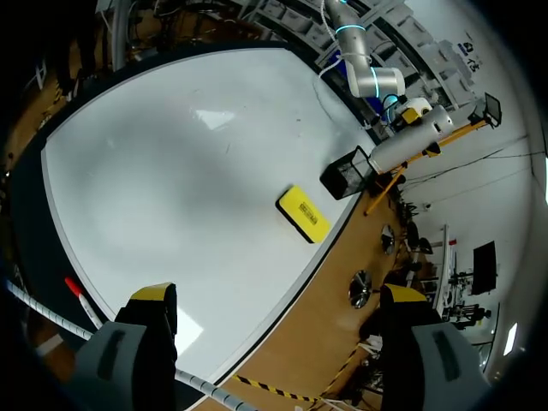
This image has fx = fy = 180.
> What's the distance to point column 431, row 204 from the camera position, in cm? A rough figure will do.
Its depth is about 199 cm.
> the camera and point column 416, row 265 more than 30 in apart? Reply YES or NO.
YES.
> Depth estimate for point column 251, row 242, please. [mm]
I'd estimate 287 mm.
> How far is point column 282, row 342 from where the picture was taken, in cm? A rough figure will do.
It's roughly 100 cm from the lens.
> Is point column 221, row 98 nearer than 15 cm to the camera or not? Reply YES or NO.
NO.
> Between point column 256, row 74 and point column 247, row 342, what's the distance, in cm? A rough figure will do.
62 cm or so.
